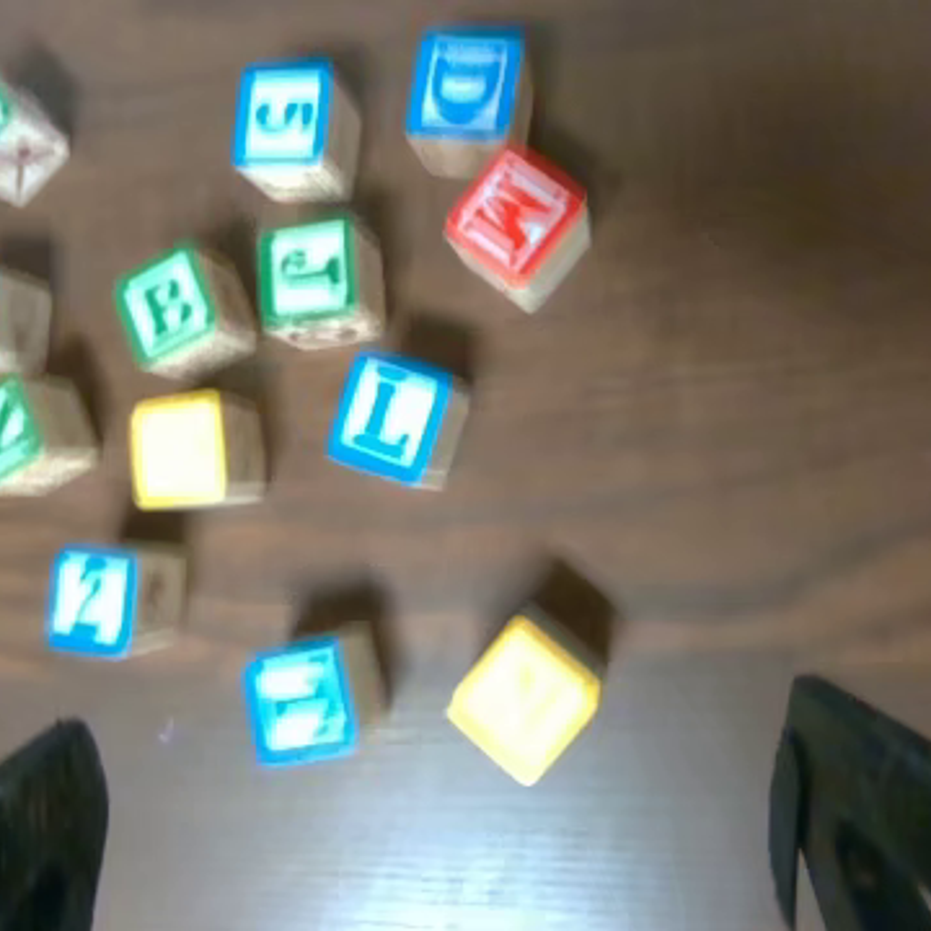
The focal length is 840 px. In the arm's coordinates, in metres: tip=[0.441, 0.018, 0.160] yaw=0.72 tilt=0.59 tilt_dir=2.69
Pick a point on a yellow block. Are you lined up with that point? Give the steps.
Yellow block: pixel (528, 694)
Where the gripper would land: (542, 646)
Offset right in the image ≈ -0.004 m
Offset up in the image ≈ -0.012 m
Image right, in the arm's axes = (cos(yaw), sin(yaw)) = (cos(0.72), sin(0.72)) = (0.752, 0.659)
Image up, in the arm's axes = (-sin(yaw), cos(yaw)) = (-0.659, 0.752)
Move = offset right × image right + offset up × image up = -0.004 × (0.752, 0.659) + (-0.012) × (-0.659, 0.752) = (0.005, -0.012) m
New position = tip + move = (0.441, 0.018) + (0.005, -0.012) = (0.446, 0.006) m
Length of the move = √(0.005² + (-0.012)²) = 0.013 m
Lined up (within 0.02 m)? 0.013 < 0.02, so yes
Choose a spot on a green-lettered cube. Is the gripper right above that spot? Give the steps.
Green-lettered cube: pixel (321, 257)
Where the gripper would land: (542, 646)
Offset right in the image ≈ -0.063 m
Offset up in the image ≈ 0.112 m
Image right, in the arm's axes = (cos(yaw), sin(yaw)) = (cos(0.72), sin(0.72)) = (0.752, 0.659)
Image up, in the arm's axes = (-sin(yaw), cos(yaw)) = (-0.659, 0.752)
Move = offset right × image right + offset up × image up = -0.063 × (0.752, 0.659) + 0.112 × (-0.659, 0.752) = (-0.121, 0.043) m
New position = tip + move = (0.441, 0.018) + (-0.121, 0.043) = (0.320, 0.061) m
Length of the move = √((-0.121)² + 0.043²) = 0.128 m
Lined up (within 0.02 m)? 0.128 ≥ 0.02, so no
